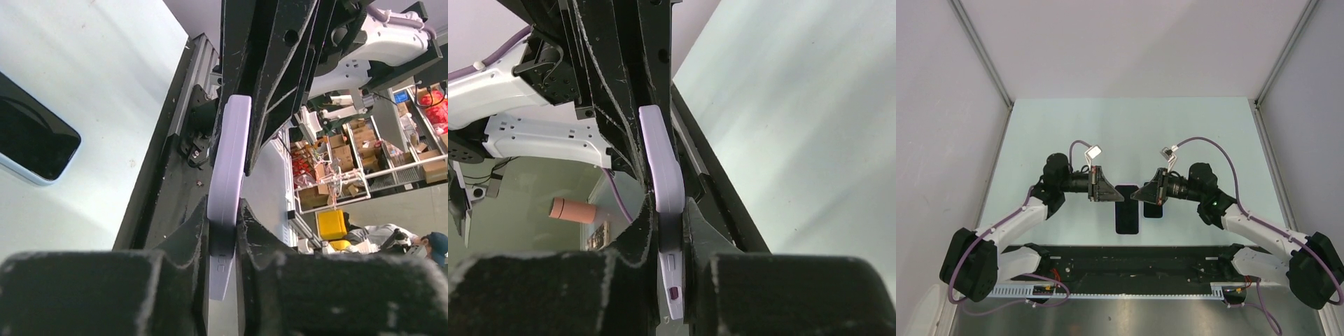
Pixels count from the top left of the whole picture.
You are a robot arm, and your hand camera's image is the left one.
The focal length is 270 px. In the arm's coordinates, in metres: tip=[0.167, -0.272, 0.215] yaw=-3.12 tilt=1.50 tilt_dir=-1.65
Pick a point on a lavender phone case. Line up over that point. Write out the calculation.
Lavender phone case: at (234, 147)
Going straight down, the gripper lands at: (37, 259)
Error right in the picture ≈ -0.026 m (measured in the arm's xy plane; from this camera angle, the point appears right of the landing spot)
Error up in the picture ≈ 0.011 m
Picture right, in the arm's axes = (cos(yaw), sin(yaw)) = (cos(-3.12), sin(-3.12)) = (-1.000, -0.022)
Picture up, in the arm's axes = (-sin(yaw), cos(yaw)) = (0.022, -1.000)
Move = error right × picture right + error up × picture up = -0.026 × (-1.000, -0.022) + 0.011 × (0.022, -1.000) = (0.026, -0.010) m
Target = tip + move = (0.167, -0.272) + (0.026, -0.010) = (0.193, -0.282) m
Distance to move = √(0.026² + (-0.010)²) = 0.028 m
Lined up to begin with (within 0.02 m)? 0.028 ≥ 0.02, so no
